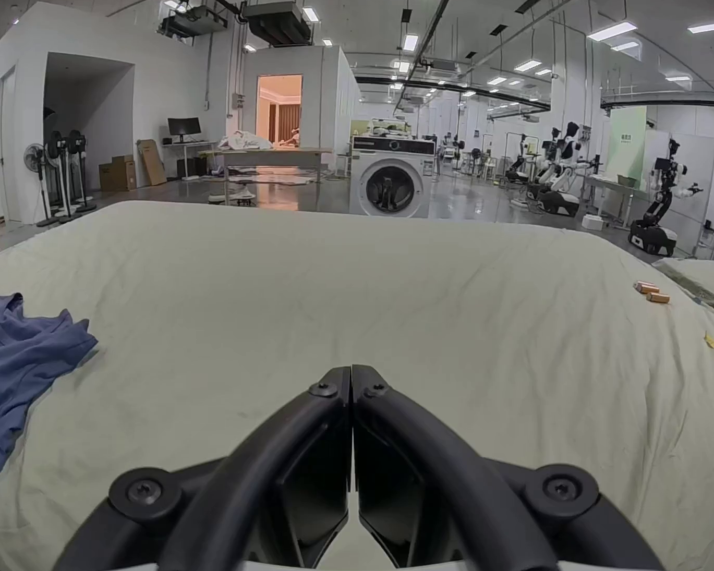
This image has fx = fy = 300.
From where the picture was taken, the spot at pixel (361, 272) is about 56 centimetres away.
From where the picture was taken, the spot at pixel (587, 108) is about 452 centimetres away.
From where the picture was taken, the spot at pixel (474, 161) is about 682 centimetres away.
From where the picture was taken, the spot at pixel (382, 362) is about 35 centimetres away.
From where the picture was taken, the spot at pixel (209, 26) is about 399 centimetres away.
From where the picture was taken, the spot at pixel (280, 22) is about 399 centimetres away.
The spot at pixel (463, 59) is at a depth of 675 centimetres.
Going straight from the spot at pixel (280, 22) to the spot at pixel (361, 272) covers 620 centimetres.
